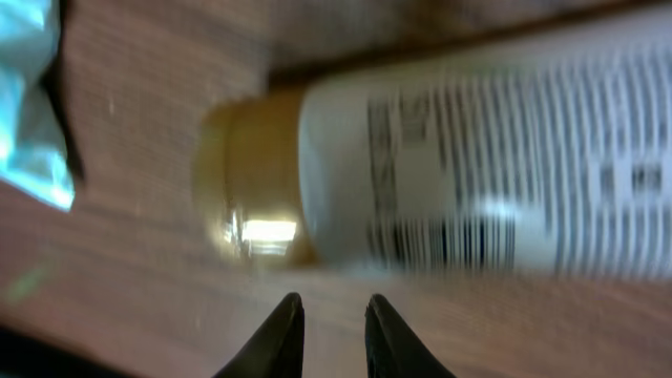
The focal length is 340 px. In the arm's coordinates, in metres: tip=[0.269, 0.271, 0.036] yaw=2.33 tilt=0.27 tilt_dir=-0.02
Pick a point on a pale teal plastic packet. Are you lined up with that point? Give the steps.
Pale teal plastic packet: pixel (34, 152)
Going straight down, the gripper lands at: (354, 218)
Gap right in the image ≈ -0.116 m
Gap up in the image ≈ 0.023 m
Image right, in the arm's axes = (cos(yaw), sin(yaw)) = (cos(2.33), sin(2.33)) = (-0.688, 0.725)
Image up, in the arm's axes = (-sin(yaw), cos(yaw)) = (-0.725, -0.688)
Move = gap right × image right + gap up × image up = -0.116 × (-0.688, 0.725) + 0.023 × (-0.725, -0.688) = (0.063, -0.100) m
Goal = tip + move = (0.269, 0.271) + (0.063, -0.100) = (0.332, 0.171) m
Distance to move = √(0.063² + (-0.100)²) = 0.118 m
Lined up (within 0.02 m)? 0.118 ≥ 0.02, so no
